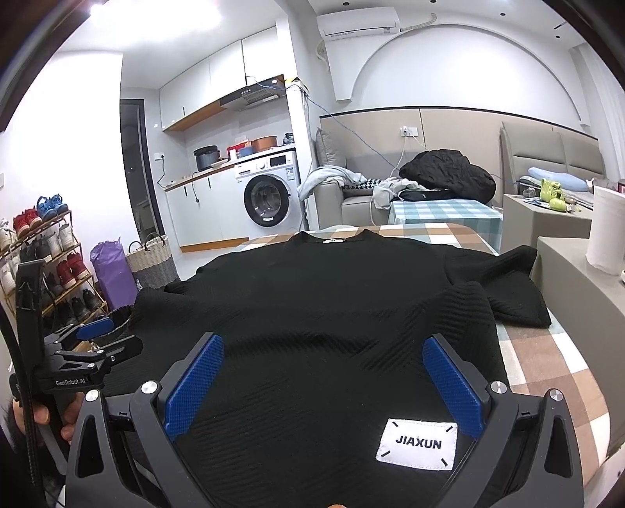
[request] Find a white JIAXUN label. Give the pixel, then the depth in feet.
[reply] (x=417, y=444), 0.4 feet
